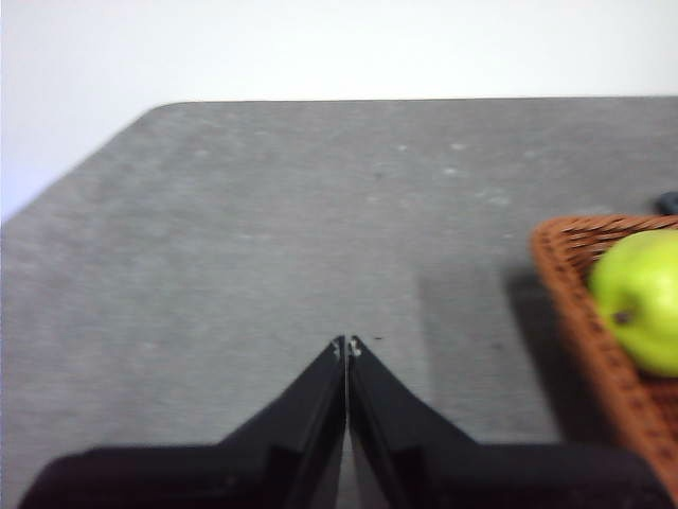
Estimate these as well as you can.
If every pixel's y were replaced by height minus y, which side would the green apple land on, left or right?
right
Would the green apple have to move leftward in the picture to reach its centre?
yes
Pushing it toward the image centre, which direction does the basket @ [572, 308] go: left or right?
left
